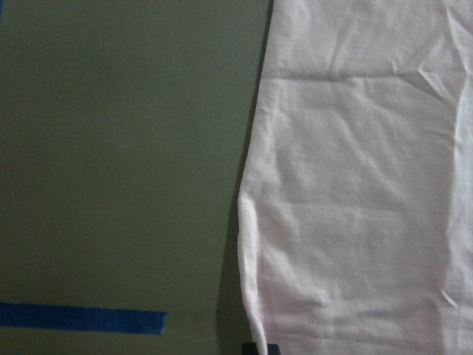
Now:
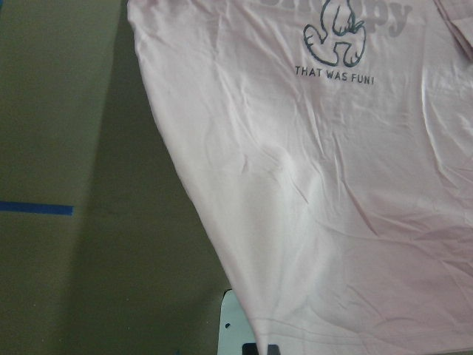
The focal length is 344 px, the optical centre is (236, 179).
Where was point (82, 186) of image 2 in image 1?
[185, 261]
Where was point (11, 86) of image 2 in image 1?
[40, 38]
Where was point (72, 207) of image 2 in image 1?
[161, 314]
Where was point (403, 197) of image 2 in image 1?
out of view
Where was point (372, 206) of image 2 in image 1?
out of view
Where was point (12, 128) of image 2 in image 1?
[36, 129]
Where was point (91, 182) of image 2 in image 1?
[205, 252]
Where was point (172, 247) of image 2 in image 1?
out of view
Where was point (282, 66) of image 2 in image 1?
out of view
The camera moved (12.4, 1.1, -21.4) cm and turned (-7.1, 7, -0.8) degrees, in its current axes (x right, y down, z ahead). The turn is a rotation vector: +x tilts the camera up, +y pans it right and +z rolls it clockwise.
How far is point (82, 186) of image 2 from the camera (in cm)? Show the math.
Match in image 1: (185, 261)
Lens distortion: small
Corrected for the turn = (185, 261) rotated by (7.1, -7, 0.8) degrees = (142, 217)
Disparity in x = 142 - 82 = 60 px
Pixels from centre = 142 - 236 = -94 px
Depth = (focal length * move right - pixels from centre * move ahead) / disparity = (344 * 12.4 - (-94) * (-21.4)) / 60 = (4265.6 - 2011.6) / 60 = 2254 / 60 = 37.6 cm
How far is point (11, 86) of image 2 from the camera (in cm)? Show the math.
Match in image 1: (40, 38)
Lens distortion: small
Corrected for the turn = (40, 38) rotated by (7.1, -7, 0.8) degrees = (-33, -34)
Disparity in y = -34 - 86 = -120 px
Pixels from centre = -34 - 179 = -213 px
Depth = (focal length * move down - pixels from centre * move ahead) / disparity = (344 * 1.1 - (-213) * (-21.4)) / (-120) = (378.4 - 4558.2) / (-120) = -4179.8 / (-120) = 34.8 cm
